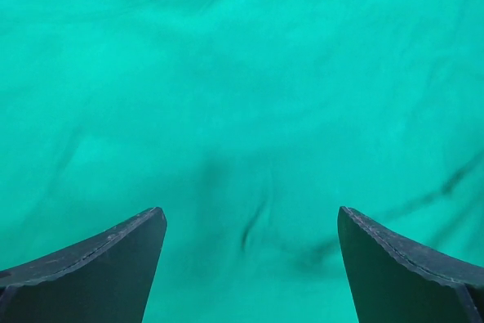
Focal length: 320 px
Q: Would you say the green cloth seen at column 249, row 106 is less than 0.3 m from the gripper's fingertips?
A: Yep
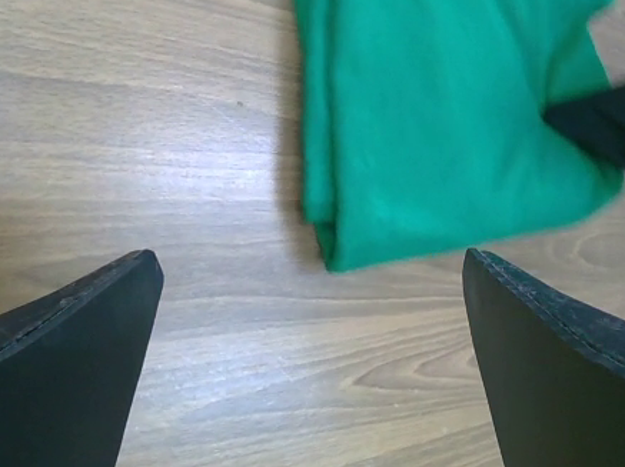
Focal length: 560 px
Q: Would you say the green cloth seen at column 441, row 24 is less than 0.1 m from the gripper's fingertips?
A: Nope
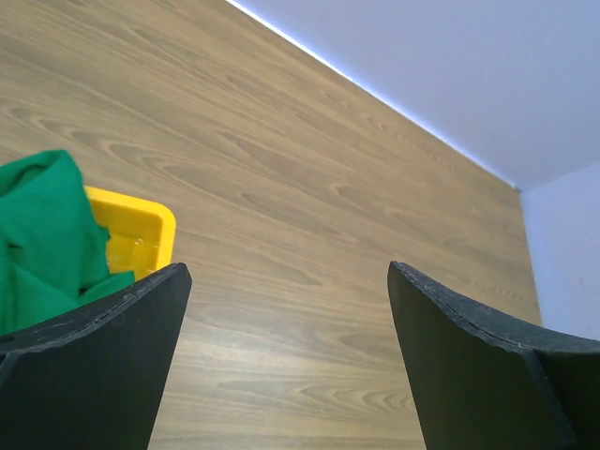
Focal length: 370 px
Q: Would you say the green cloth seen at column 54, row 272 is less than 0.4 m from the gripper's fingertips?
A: Yep
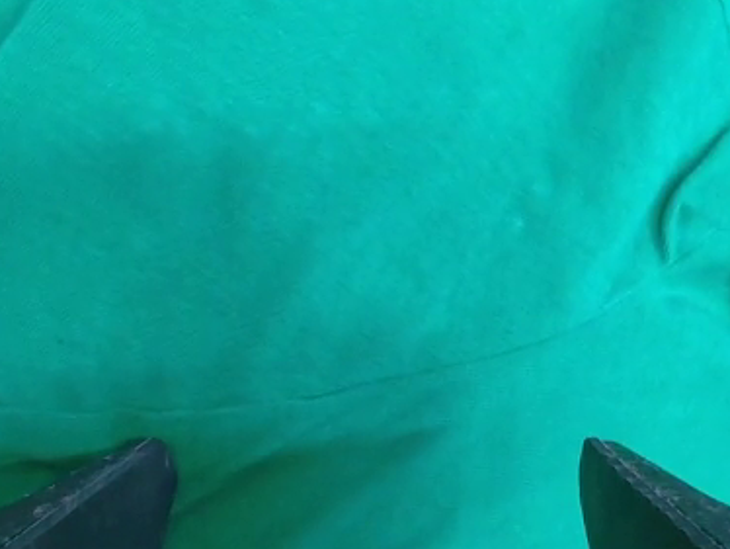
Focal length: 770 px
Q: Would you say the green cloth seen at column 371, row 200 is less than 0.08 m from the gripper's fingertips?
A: Yep
